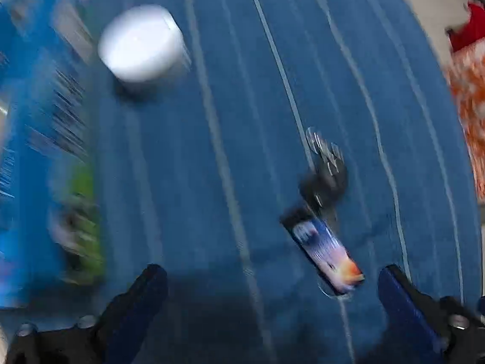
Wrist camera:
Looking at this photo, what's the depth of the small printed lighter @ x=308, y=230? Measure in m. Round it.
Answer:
The depth is 0.20 meters.
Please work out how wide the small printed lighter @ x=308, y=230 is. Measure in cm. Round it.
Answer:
Just about 3 centimeters.
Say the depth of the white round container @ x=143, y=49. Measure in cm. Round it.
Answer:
It's 17 centimeters away.
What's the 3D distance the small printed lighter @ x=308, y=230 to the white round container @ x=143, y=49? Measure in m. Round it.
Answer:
The distance is about 0.20 meters.
